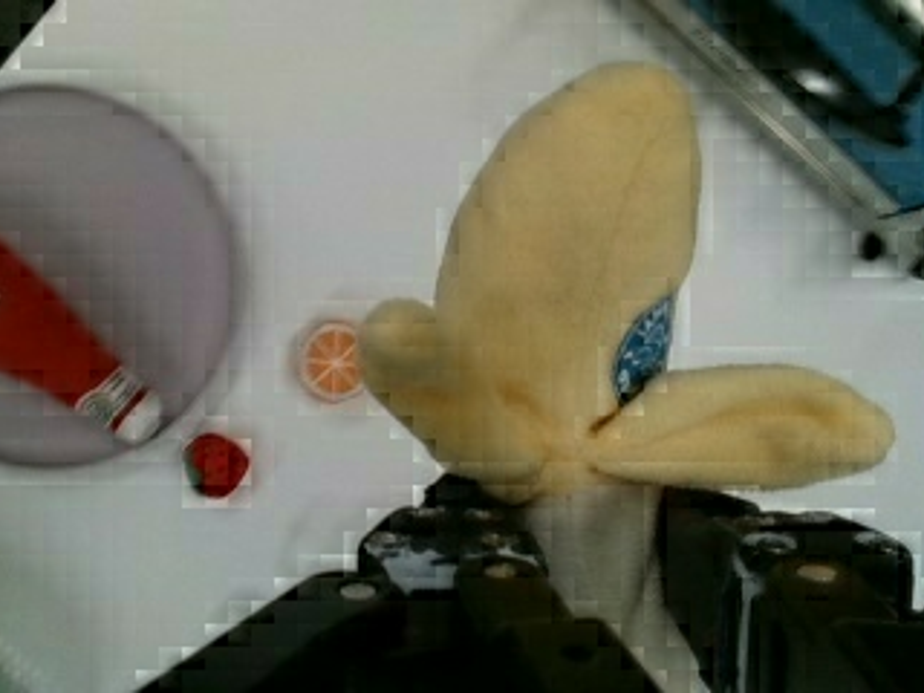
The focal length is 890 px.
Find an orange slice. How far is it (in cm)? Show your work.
Position in the image: (330, 368)
Edge pixels: (325, 325), (333, 399)
Size in the image = √((333 - 325)² + (399 - 325)²) = 74 px
True size ≈ 5.1 cm
Depth = focal length × true size / size in the image = 890 × 5.1 / 74 = 61.3 cm
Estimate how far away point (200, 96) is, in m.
0.597
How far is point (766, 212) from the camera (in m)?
0.604
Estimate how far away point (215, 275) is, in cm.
59.7
